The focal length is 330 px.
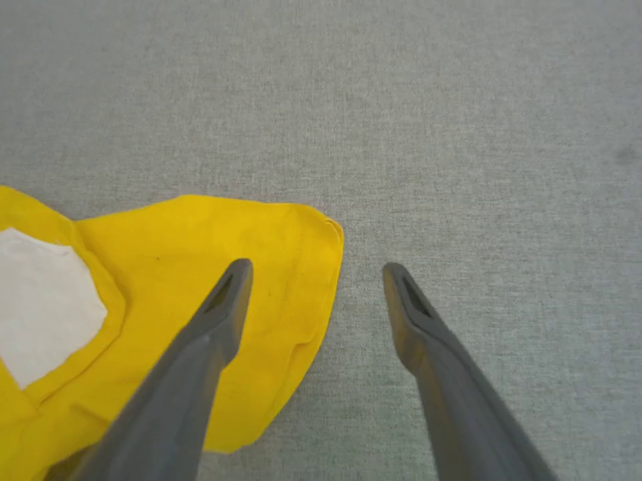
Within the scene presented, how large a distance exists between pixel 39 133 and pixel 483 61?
24.1 cm

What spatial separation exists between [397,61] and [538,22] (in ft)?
0.307

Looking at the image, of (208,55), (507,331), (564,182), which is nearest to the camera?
(507,331)

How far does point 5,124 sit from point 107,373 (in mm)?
151

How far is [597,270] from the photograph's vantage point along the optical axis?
143 millimetres

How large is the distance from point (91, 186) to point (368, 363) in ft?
0.497

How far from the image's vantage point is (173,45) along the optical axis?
0.608 ft

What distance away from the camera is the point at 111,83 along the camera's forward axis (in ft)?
0.570

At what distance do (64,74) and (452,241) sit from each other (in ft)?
0.754

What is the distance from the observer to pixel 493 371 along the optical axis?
0.130 metres

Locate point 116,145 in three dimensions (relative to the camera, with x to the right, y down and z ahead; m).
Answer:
(-0.103, -0.048, 0.159)

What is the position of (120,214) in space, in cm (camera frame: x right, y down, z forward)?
(-9.4, -1.2, 14.8)

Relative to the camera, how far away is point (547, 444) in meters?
0.124

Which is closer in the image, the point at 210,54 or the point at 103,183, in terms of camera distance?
the point at 103,183

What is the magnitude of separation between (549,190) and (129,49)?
0.781 ft

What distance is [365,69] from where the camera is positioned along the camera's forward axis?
0.176m

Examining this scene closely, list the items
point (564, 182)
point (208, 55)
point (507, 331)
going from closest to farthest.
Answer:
point (507, 331) < point (564, 182) < point (208, 55)

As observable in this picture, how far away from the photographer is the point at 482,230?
0.475 ft

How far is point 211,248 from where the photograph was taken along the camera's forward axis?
144 millimetres

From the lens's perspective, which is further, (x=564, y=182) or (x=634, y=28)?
(x=634, y=28)

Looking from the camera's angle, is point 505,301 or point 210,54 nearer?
point 505,301

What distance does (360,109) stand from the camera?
166 millimetres

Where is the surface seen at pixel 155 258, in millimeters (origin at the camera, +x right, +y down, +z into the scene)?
(-73, 8, 142)
